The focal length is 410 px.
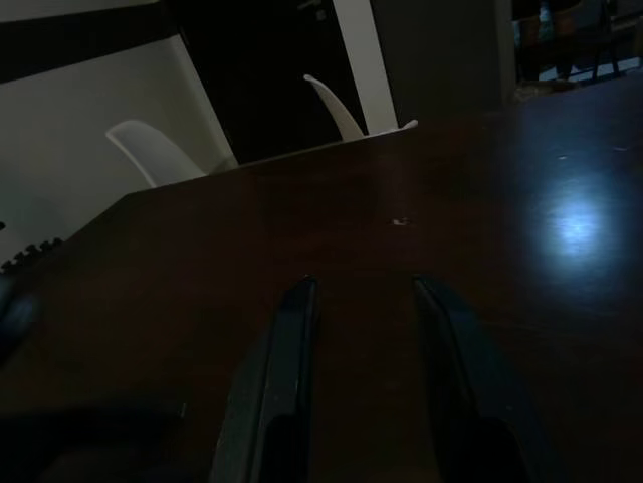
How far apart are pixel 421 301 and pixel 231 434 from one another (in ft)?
0.176

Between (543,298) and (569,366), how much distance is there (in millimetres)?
50

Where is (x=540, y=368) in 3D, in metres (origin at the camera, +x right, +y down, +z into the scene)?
(0.107, 0.063, 0.200)

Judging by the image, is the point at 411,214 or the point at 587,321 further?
the point at 411,214

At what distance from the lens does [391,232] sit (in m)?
0.351

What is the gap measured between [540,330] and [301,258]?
0.659 feet

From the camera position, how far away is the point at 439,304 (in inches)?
3.52

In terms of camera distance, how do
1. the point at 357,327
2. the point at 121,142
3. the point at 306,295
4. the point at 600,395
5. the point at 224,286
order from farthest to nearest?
the point at 121,142 > the point at 224,286 > the point at 357,327 > the point at 600,395 > the point at 306,295

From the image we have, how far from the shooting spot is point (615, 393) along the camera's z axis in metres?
0.179

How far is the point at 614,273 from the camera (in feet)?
0.775

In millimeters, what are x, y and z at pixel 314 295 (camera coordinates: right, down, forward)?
(-1, 13, 100)

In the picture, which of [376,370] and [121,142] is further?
[121,142]

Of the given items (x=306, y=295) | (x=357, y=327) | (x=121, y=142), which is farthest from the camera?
(x=121, y=142)

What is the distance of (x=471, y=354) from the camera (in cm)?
7.6

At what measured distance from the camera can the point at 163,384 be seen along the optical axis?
27.8 cm

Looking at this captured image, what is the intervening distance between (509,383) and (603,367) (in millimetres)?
158

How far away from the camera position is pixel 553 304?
231 millimetres

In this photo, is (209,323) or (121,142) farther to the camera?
(121,142)

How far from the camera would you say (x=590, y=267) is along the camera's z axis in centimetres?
24.6

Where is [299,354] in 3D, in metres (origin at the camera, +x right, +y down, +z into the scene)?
(-0.004, 0.021, 0.076)

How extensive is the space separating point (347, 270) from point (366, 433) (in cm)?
14.3

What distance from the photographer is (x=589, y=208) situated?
0.293m

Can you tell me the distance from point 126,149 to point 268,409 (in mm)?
1277
